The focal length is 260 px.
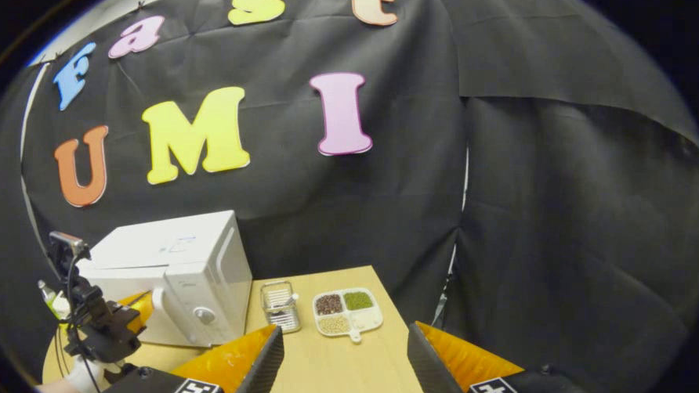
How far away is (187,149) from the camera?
0.68m

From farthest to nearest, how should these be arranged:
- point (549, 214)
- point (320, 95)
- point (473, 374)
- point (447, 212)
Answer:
point (447, 212)
point (320, 95)
point (549, 214)
point (473, 374)

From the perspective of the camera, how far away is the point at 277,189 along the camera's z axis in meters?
0.79

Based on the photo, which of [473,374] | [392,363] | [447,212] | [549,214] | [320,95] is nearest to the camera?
[473,374]

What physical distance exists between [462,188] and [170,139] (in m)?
1.11

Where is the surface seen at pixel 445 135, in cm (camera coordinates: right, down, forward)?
(36.3, -27.6, 88.4)

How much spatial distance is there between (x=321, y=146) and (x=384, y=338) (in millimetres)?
650

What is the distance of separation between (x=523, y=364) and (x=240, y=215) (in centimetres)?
120.8

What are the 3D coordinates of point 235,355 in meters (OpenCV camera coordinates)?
(-0.054, 0.083, 0.087)

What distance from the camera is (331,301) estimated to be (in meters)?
0.60

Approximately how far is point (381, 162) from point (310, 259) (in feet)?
1.52

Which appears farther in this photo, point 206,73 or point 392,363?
point 206,73

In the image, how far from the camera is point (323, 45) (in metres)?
0.72

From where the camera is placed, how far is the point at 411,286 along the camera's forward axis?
104.6cm

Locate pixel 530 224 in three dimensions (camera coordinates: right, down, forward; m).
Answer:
(0.563, 0.072, 0.628)

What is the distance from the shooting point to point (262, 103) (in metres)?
0.72

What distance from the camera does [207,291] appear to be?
366mm

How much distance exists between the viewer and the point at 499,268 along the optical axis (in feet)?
2.50

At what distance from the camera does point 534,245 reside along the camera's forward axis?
0.61m

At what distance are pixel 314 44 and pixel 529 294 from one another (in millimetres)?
1183

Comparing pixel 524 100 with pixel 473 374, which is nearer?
pixel 473 374

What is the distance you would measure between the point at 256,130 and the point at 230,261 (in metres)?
0.47
